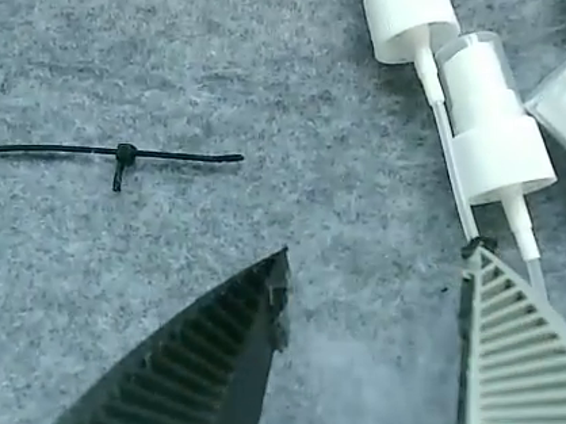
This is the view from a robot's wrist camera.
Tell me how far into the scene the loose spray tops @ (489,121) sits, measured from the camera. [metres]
Around 0.148 meters
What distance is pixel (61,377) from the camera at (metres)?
Around 0.178 meters
